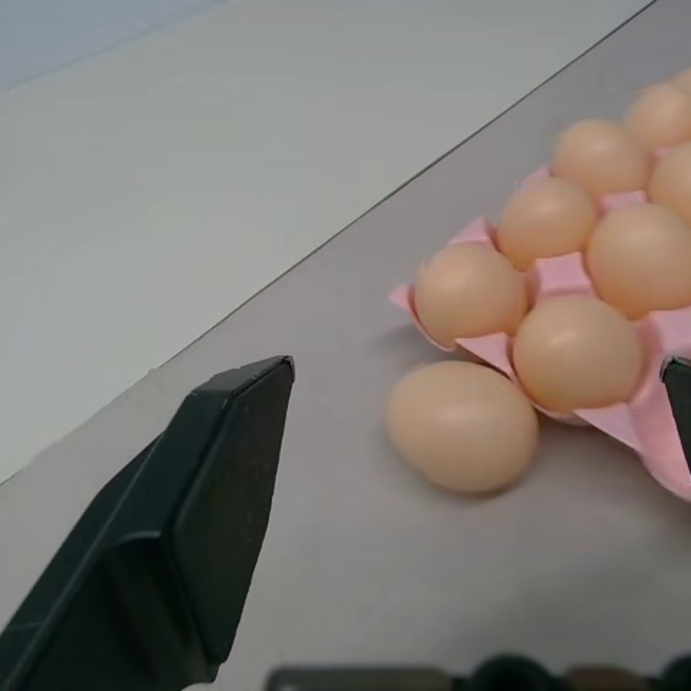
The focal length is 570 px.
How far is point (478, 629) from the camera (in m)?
0.15
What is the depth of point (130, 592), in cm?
6.0
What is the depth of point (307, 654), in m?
0.15
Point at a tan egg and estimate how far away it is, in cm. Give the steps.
Pixel: (461, 423)
Endpoints: (389, 402), (532, 450)
Size in pixels = √((532 - 389)² + (450 - 402)²) = 151 px
Actual size ≈ 4.5 cm
Depth = focal length × actual size / size in pixels = 570 × 4.5 / 151 = 17.0 cm
